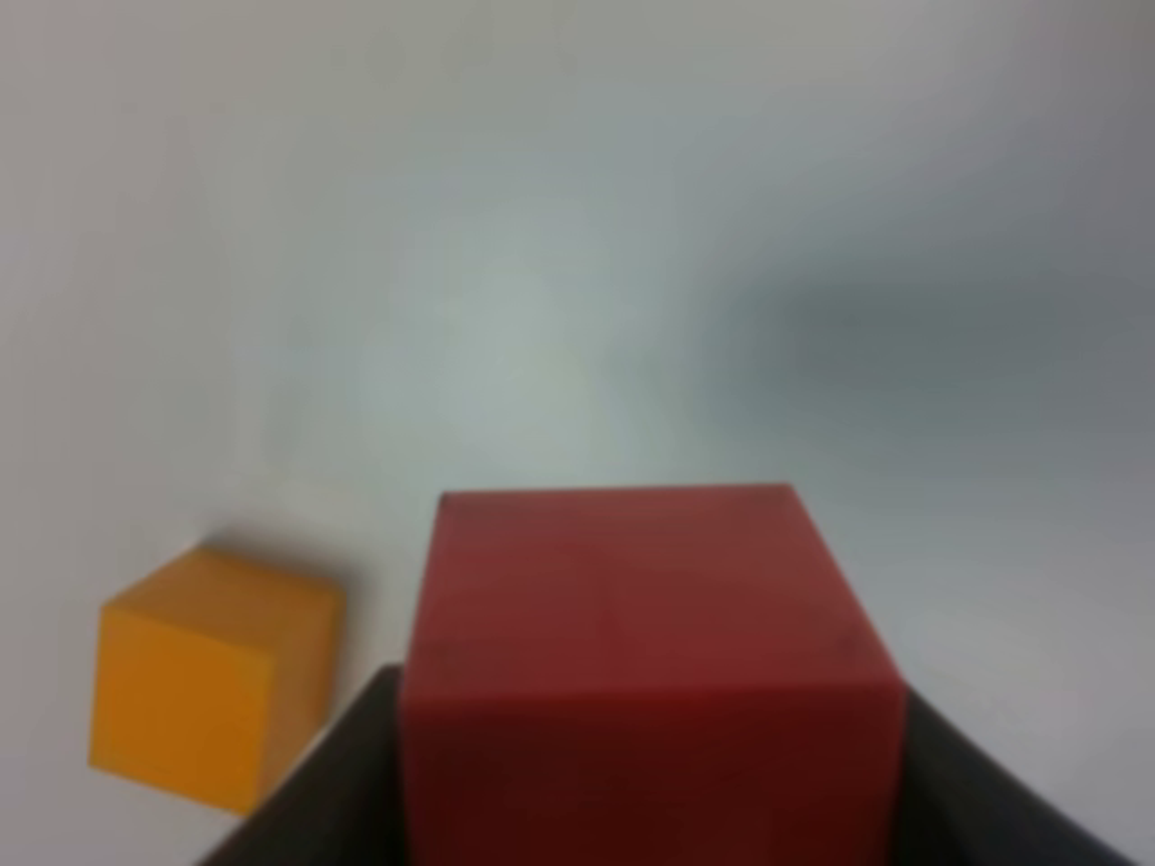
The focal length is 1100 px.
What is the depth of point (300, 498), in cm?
27.3
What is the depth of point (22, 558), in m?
0.29
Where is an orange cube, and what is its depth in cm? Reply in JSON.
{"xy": [219, 648], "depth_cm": 24.2}
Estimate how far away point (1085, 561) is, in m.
0.24
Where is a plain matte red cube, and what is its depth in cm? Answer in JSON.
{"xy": [652, 735], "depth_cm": 10.5}
